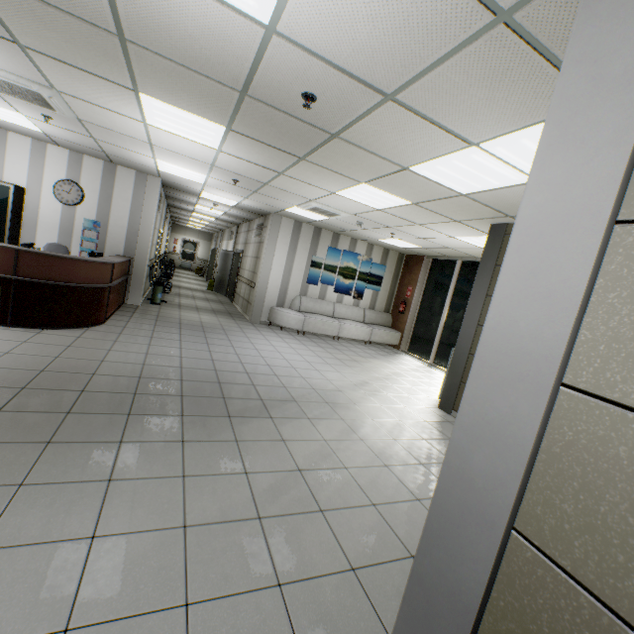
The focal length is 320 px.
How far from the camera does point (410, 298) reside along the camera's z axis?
10797mm

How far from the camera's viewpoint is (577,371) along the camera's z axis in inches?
37.4

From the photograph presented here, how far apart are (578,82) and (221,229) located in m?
19.7

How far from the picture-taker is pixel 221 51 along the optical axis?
246 cm

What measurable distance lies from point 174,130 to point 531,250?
16.0ft

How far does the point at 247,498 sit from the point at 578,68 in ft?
9.73

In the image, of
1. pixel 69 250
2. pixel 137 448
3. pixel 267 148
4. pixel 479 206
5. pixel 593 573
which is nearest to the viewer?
pixel 593 573

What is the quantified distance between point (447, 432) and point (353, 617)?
11.1 ft

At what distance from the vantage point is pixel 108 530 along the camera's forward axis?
191 centimetres

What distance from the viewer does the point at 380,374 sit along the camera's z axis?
23.1ft

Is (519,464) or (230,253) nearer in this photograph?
(519,464)

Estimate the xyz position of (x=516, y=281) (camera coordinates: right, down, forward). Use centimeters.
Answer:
(71, -13, 113)

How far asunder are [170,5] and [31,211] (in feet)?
24.4

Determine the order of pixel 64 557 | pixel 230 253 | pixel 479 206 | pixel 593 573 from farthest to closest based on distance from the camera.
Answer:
pixel 230 253 > pixel 479 206 > pixel 64 557 > pixel 593 573

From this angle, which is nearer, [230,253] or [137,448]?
[137,448]

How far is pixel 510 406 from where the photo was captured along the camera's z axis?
1080 millimetres

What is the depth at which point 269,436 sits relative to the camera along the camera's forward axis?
3.40 m

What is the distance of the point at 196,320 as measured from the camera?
8.16 metres

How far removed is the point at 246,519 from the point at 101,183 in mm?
8412

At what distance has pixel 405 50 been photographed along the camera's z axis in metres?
2.02

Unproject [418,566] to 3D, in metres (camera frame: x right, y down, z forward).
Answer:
(0.42, 1.03, 1.31)

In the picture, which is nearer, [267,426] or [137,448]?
[137,448]

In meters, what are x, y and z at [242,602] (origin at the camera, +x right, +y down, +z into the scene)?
(-0.40, 1.52, 1.68)
